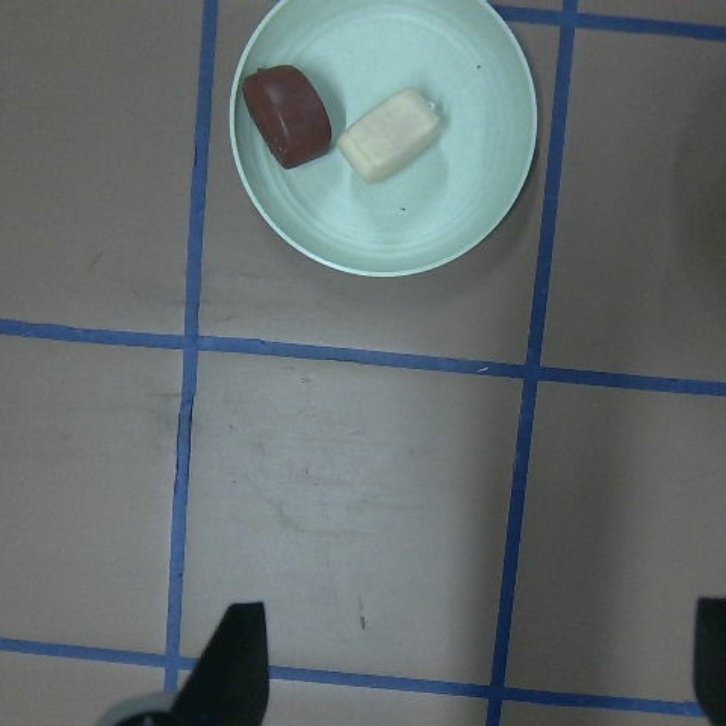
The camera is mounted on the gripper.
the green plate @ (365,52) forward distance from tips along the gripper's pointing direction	33.5 cm
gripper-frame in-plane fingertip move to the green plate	left by 5.0 cm and up by 23.4 cm
